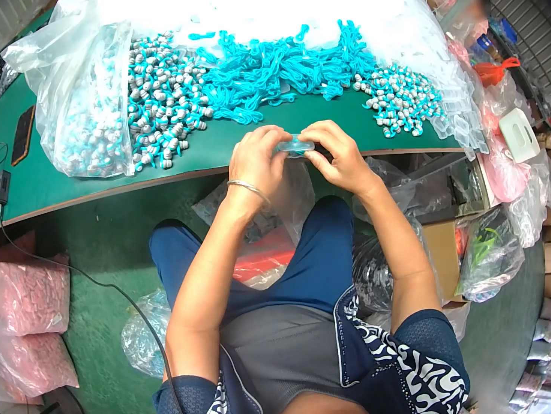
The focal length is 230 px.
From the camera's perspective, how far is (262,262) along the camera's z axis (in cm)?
55.9

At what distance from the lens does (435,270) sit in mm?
821

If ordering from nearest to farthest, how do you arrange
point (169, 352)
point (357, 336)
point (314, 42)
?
1. point (169, 352)
2. point (357, 336)
3. point (314, 42)

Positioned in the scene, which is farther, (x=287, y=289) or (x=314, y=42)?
(x=287, y=289)

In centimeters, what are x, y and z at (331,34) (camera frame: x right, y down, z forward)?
(11.5, -33.8, 35.1)

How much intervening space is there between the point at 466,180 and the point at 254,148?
32.71 inches

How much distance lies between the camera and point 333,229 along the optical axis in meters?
0.561

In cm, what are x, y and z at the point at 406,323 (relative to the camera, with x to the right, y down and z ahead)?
(18.7, 16.1, 25.6)

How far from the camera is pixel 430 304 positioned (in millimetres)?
256

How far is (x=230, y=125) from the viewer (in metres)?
0.355

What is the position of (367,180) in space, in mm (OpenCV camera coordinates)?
(138, -40, 328)

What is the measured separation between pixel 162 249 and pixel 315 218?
1.299ft

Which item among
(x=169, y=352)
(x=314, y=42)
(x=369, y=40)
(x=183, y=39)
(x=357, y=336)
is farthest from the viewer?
(x=369, y=40)

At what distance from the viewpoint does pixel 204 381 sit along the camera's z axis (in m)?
0.201

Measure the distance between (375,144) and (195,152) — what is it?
12.30 inches

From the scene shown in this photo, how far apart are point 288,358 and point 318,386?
2.98 inches

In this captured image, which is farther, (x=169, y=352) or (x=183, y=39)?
(x=183, y=39)

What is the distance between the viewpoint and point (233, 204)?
28.8cm

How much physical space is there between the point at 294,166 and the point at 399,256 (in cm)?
36.7

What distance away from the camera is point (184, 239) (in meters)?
0.519

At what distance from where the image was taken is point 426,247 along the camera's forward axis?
2.863 ft

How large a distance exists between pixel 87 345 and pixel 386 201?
1570 millimetres

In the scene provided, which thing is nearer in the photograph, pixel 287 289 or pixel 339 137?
pixel 339 137
